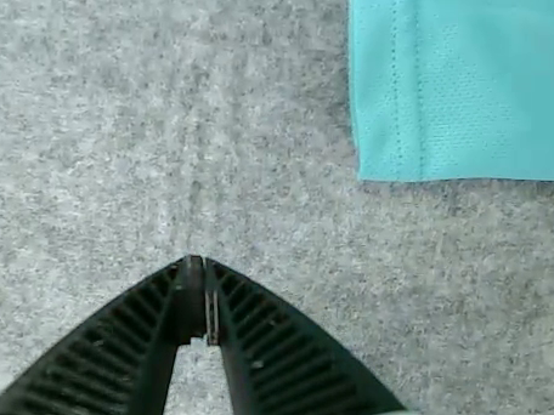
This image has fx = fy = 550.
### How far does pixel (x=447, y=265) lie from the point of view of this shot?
8.1 in

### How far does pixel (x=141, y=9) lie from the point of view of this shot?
6.6 in

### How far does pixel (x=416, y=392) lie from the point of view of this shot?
8.8 in

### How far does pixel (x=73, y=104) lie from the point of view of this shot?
6.9 in

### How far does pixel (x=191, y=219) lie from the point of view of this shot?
7.6 in

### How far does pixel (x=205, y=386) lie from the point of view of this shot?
8.5 in

